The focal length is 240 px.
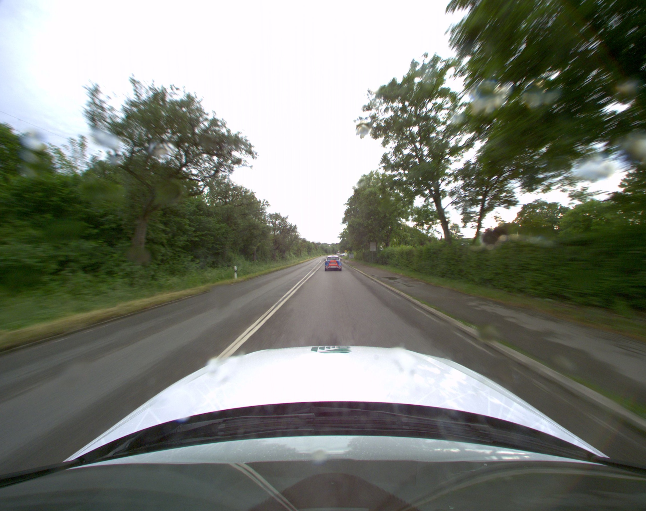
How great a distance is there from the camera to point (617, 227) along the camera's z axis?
520 centimetres

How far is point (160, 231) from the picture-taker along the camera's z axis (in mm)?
15137

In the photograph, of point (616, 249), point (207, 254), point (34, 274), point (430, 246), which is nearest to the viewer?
point (616, 249)

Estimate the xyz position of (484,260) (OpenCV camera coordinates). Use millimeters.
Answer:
(6440, 268, 9915)

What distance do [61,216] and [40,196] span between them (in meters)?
2.43

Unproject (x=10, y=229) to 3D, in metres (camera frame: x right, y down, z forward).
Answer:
(-12.51, -0.96, 9.52)

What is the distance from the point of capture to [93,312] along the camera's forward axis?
6.74 metres

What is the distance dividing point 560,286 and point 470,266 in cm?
452

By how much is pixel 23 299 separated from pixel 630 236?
1662 cm

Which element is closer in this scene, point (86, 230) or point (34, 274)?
point (34, 274)

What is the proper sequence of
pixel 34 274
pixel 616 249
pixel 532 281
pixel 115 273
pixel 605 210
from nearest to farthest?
pixel 616 249 → pixel 605 210 → pixel 532 281 → pixel 34 274 → pixel 115 273

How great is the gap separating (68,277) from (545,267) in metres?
16.9

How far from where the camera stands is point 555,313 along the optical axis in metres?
5.31

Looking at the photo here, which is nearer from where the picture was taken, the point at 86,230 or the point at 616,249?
the point at 616,249

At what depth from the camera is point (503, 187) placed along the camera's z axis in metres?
12.5

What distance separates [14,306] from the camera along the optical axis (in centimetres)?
729

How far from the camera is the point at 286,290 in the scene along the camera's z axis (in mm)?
10362

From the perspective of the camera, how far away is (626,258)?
5.14 meters

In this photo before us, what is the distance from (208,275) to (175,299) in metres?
7.53

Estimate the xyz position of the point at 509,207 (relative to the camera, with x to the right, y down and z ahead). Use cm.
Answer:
(966, -242, 1281)

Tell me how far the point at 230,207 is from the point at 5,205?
12.2 metres

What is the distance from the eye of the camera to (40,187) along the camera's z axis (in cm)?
1053
